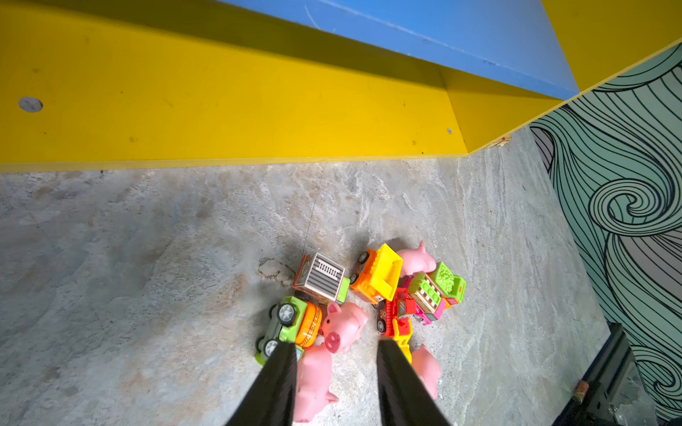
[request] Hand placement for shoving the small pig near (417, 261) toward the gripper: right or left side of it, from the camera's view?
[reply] Right.
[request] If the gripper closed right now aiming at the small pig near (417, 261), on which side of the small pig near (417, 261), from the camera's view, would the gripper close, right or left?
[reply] Left.
